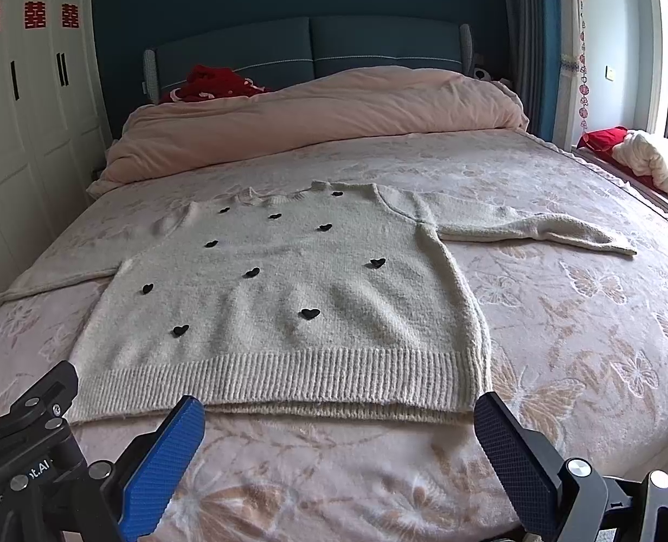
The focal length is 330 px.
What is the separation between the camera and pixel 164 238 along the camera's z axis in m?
0.523

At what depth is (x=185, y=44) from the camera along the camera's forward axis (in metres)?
1.380

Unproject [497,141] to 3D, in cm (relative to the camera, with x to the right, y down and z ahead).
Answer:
(57.8, -47.7, 103.6)

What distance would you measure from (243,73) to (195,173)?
3.218 feet

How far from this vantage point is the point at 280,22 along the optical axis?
1.411 metres

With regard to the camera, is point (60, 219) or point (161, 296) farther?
point (60, 219)

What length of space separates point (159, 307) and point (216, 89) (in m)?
1.186

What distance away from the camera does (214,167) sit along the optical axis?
2.969 feet

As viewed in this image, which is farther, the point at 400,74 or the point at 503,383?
the point at 400,74

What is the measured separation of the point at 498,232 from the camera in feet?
1.420

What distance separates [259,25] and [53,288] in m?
1.659

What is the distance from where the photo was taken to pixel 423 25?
4.857 feet

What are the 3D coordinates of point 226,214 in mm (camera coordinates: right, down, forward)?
(-188, -102, 565)

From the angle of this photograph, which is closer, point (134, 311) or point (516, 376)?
point (516, 376)

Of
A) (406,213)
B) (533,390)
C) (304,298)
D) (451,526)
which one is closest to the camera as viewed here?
(451,526)

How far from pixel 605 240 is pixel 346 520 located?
0.551 meters

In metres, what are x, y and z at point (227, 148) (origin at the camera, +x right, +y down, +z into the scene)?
(-0.320, -0.379, 0.937)

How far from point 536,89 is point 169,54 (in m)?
2.005

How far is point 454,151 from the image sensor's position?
88.6cm

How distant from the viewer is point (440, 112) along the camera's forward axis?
44.74 inches

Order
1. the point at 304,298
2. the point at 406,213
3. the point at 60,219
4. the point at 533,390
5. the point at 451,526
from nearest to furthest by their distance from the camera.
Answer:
1. the point at 451,526
2. the point at 533,390
3. the point at 304,298
4. the point at 406,213
5. the point at 60,219

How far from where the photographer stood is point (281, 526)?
16.8 centimetres

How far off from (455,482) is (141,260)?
1.668ft
